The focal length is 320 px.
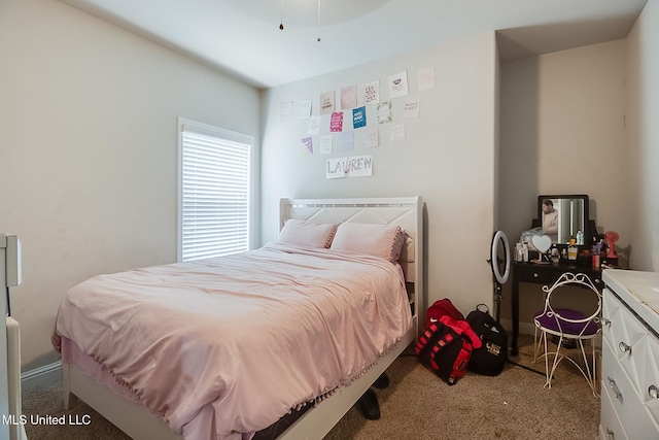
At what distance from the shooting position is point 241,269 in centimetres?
217

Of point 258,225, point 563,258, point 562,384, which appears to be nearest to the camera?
point 562,384

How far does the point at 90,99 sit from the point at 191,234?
1.40 metres

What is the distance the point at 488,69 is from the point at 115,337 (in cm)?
311

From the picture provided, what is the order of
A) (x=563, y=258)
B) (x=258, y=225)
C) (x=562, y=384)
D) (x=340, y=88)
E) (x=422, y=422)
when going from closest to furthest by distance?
(x=422, y=422) < (x=562, y=384) < (x=563, y=258) < (x=340, y=88) < (x=258, y=225)

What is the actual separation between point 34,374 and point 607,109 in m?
4.83

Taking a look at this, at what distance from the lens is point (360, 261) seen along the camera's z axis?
243 centimetres

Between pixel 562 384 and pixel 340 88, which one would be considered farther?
pixel 340 88

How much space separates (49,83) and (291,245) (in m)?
2.18

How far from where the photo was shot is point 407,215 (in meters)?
2.80

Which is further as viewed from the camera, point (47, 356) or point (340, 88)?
point (340, 88)

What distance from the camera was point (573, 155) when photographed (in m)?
2.81

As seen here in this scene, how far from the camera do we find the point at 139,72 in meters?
2.72

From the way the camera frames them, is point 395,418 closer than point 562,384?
Yes

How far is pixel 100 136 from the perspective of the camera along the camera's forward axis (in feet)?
8.15

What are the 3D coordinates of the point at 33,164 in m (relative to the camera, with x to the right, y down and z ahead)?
(-2.02, -0.38, 2.15)

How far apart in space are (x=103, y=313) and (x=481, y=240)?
2631 millimetres

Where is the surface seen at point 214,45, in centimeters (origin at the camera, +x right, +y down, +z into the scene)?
(-105, -158, 287)

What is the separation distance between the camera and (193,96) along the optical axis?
3.15 metres

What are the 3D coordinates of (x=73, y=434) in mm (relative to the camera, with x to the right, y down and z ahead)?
(-1326, 1110, 1635)

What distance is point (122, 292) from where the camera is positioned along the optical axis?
158cm

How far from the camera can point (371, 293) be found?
1.92 meters

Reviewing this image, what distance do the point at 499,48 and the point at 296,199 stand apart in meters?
2.45
